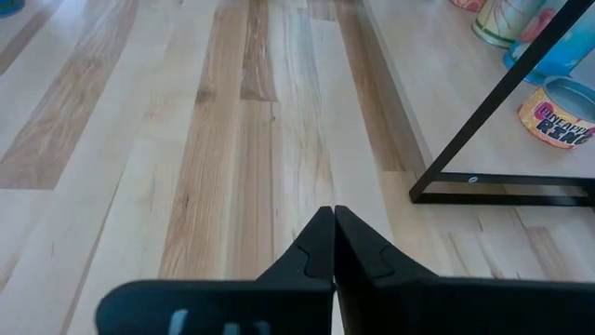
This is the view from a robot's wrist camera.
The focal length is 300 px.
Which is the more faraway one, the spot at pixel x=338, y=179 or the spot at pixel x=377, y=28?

Between the spot at pixel x=338, y=179 and the spot at pixel x=377, y=28, the object deeper in the scene is the spot at pixel x=377, y=28.

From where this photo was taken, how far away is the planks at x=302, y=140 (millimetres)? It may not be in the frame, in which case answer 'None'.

The camera depth at the planks at x=302, y=140 is 294mm.

